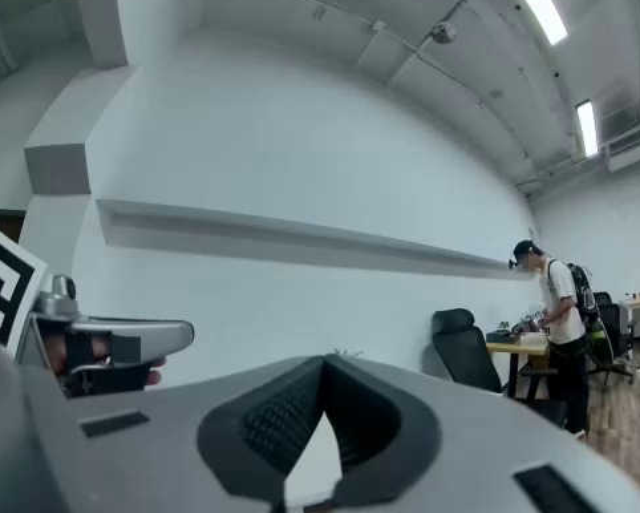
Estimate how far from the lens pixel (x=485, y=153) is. 2.142 m.
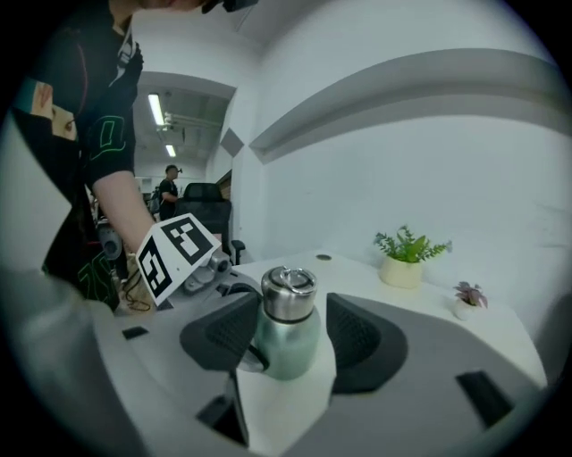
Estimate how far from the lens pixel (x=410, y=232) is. 0.370 m.
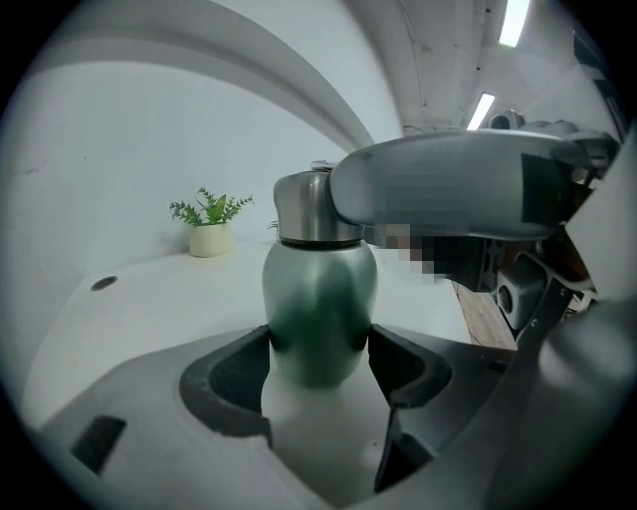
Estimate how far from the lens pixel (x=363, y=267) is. 0.065 m.
